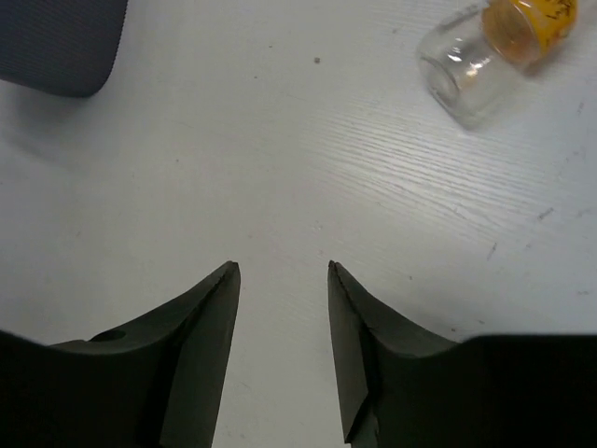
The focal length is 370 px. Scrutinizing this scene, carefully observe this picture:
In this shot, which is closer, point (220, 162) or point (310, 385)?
point (310, 385)

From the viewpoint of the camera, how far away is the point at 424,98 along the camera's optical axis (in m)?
0.304

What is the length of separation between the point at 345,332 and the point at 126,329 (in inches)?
2.33

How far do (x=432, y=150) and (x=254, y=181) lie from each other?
172 millimetres

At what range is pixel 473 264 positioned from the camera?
0.941 ft

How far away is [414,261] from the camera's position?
305 mm

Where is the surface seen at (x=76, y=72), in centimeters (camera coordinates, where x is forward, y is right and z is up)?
(43.0, -26.5, 18.7)

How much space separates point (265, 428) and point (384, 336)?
34.0cm

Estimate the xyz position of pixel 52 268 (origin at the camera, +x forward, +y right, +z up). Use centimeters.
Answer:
(50.7, -34.5, -5.4)

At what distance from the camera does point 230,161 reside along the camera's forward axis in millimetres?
384

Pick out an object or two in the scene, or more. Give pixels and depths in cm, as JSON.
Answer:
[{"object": "orange bottle", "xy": [494, 42], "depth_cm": 27.6}]

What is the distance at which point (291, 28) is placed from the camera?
0.357 meters

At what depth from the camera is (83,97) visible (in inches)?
19.10

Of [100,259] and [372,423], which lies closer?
[372,423]

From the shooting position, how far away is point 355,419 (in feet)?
0.294

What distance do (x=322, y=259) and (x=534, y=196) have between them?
177 millimetres

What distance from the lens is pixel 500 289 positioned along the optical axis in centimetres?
27.8

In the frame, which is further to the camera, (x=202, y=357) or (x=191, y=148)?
(x=191, y=148)
